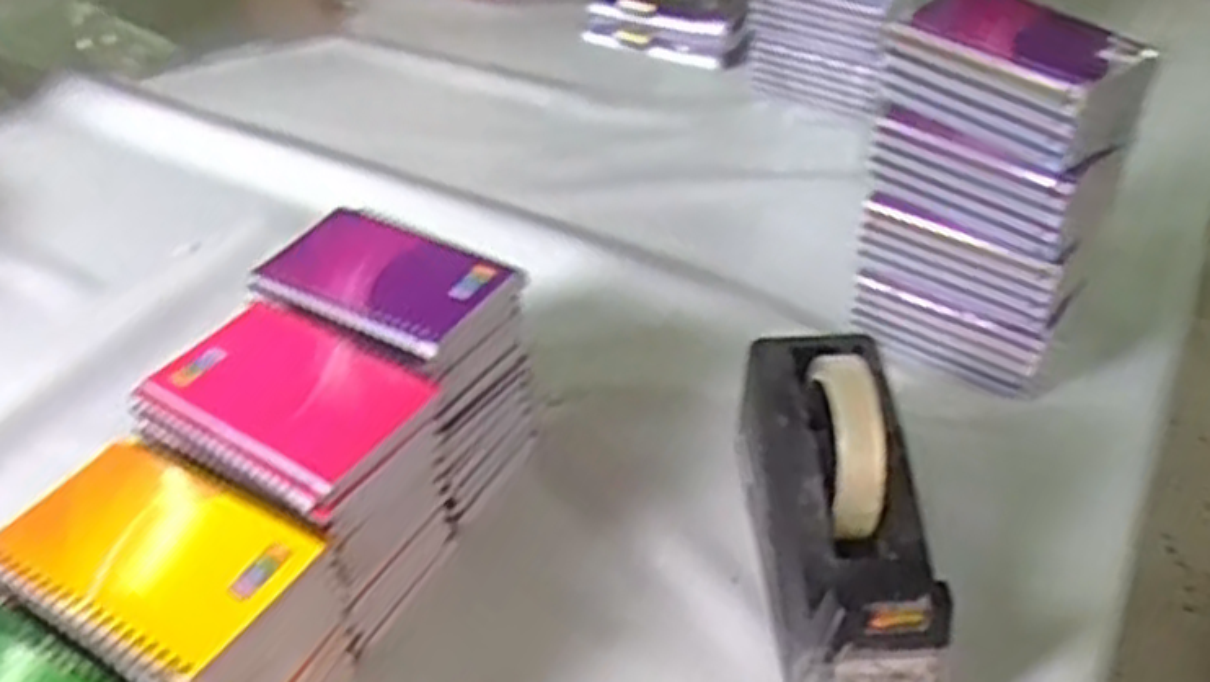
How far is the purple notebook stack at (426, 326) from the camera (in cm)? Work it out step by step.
Opposite edges: (332, 211), (532, 444)
Actual size ≈ 18.4 cm
Apparent size = sqrt((532 - 332)^2 + (444 - 211)^2) = 307 px
Focal length ≈ 1100 px
Distance = focal length * actual size / apparent size = 1100 * 18.4 / 307 = 65.9 cm
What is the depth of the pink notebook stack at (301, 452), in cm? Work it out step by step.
Opposite edges: (210, 333), (438, 565)
Actual size ≈ 17.5 cm
Apparent size = sqrt((438 - 210)^2 + (565 - 333)^2) = 325 px
Distance = focal length * actual size / apparent size = 1100 * 17.5 / 325 = 59.2 cm
